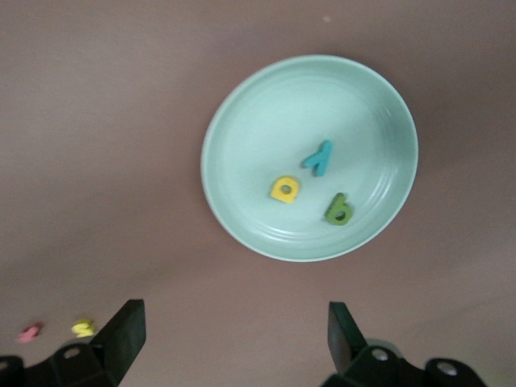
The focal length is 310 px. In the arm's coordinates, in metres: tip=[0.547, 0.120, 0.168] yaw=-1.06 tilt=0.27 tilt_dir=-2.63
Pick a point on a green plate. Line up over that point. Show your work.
Green plate: pixel (303, 101)
Spot straight below the gripper: (247, 192)
Offset right in the image ≈ 0.053 m
Offset up in the image ≈ 0.088 m
Image right, in the arm's axes = (cos(yaw), sin(yaw)) = (cos(-1.06), sin(-1.06)) = (0.489, -0.872)
Image up, in the arm's axes = (-sin(yaw), cos(yaw)) = (0.872, 0.489)
Move = offset right · image right + offset up · image up = 0.053 · (0.489, -0.872) + 0.088 · (0.872, 0.489) = (0.103, -0.003) m
Target = tip + move = (0.547, 0.120) + (0.103, -0.003) = (0.650, 0.117) m
Length of the move = √(0.103² + (-0.003)²) = 0.103 m
Lined up before the move (within 0.02 m)? 0.103 ≥ 0.02, so no
